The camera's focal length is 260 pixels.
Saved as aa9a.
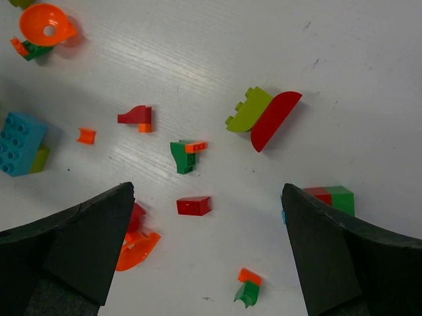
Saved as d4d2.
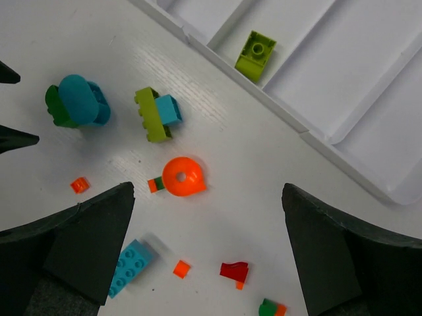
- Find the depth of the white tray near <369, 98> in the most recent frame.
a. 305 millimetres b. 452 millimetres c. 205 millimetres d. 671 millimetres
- a.
